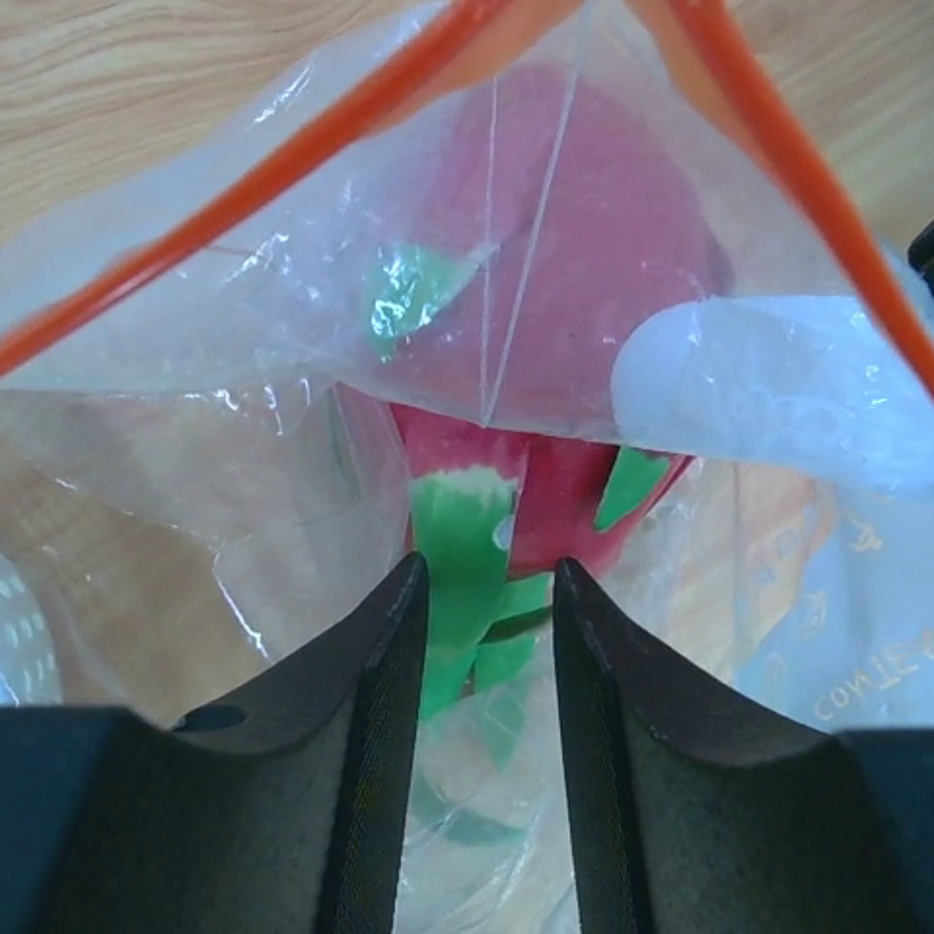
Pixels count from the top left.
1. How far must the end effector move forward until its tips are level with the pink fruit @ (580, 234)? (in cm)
7.3 centimeters
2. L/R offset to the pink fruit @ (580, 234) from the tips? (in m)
Right by 0.020 meters
